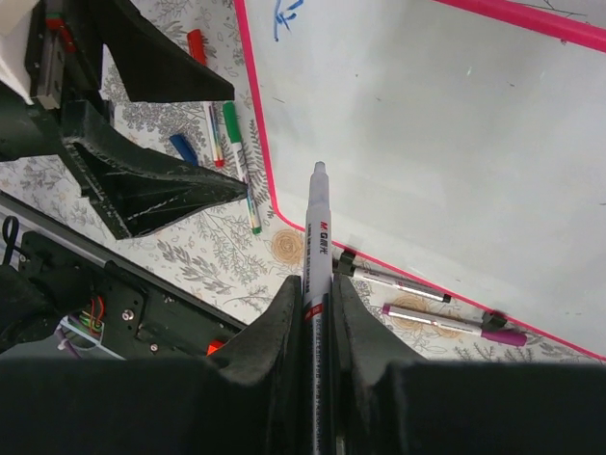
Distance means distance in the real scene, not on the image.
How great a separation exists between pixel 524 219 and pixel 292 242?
0.253m

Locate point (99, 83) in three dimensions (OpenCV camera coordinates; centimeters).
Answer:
(-12.1, -8.6, 25.3)

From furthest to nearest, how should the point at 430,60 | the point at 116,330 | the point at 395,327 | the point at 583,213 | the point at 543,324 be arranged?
the point at 116,330 > the point at 395,327 > the point at 543,324 > the point at 583,213 > the point at 430,60

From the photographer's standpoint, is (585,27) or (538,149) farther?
(538,149)

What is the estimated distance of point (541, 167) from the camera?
0.215 meters

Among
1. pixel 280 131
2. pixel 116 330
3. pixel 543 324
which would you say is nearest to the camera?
pixel 280 131

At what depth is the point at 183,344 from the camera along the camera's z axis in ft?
1.757

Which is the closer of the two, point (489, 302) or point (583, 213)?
point (583, 213)

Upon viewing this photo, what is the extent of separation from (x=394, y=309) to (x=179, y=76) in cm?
29.7

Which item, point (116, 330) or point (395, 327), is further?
point (116, 330)

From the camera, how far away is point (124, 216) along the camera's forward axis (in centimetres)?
25.0

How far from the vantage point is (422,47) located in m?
0.193

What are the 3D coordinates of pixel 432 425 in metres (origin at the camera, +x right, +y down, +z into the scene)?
(0.010, 0.015, 0.032)

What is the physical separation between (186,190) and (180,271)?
0.908ft

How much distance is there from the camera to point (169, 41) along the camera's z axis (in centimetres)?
28.3

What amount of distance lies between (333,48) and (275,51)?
0.039m

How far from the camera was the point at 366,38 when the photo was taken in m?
0.203

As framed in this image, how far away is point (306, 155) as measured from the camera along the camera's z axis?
1.022 ft

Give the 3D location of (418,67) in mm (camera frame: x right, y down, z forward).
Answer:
(57, -79, 203)

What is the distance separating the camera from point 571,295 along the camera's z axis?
0.986ft

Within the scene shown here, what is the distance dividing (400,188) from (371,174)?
0.022 m

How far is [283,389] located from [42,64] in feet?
0.684

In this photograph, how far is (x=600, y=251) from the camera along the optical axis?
24.6cm
